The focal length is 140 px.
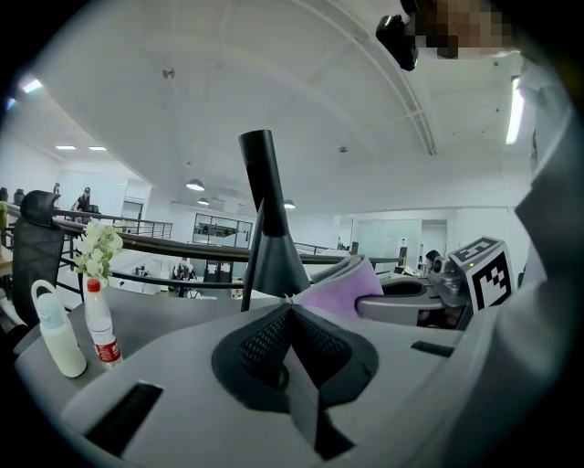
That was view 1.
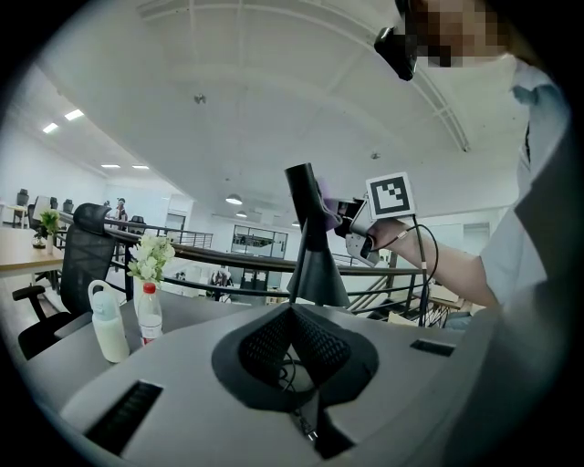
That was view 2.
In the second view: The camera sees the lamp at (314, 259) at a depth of 0.24 metres.
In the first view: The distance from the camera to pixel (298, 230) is 5.85 metres.
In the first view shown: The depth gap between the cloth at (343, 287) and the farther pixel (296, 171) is 3.85 metres.
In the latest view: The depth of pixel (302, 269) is 0.24 metres.
